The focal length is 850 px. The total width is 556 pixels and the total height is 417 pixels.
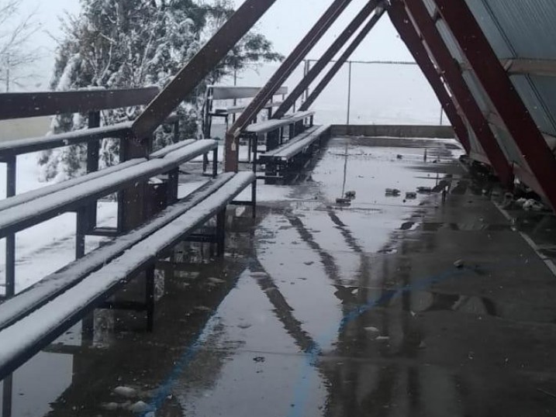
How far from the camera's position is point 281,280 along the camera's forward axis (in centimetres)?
699

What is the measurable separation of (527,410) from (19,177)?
18.9 meters

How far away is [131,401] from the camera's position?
4.34 metres

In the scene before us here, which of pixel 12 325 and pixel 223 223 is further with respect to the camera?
pixel 223 223

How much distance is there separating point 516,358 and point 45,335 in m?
2.97

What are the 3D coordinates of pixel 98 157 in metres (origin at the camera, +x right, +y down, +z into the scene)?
(-1.58, -0.45, 7.47)

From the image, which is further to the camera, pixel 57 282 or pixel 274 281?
pixel 274 281

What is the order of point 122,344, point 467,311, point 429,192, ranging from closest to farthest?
point 122,344, point 467,311, point 429,192

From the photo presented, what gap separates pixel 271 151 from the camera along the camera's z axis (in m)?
12.9

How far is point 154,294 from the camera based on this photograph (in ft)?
20.7

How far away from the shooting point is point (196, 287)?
6.62m

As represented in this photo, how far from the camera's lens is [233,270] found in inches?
286

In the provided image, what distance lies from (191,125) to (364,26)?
5.24 m

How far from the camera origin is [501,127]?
11.1m

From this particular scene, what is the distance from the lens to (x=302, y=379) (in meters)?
4.77

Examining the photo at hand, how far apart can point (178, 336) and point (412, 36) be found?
11840 millimetres

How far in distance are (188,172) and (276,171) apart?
142cm

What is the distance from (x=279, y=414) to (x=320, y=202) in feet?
23.4

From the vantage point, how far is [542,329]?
587 cm

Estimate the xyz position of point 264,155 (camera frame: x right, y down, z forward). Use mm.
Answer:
(-189, -761, 12169)

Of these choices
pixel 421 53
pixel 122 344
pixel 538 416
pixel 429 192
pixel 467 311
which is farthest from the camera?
pixel 421 53

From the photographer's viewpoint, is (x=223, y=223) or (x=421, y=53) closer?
(x=223, y=223)

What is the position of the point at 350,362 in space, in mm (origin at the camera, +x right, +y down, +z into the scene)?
(436, 920, 5081)
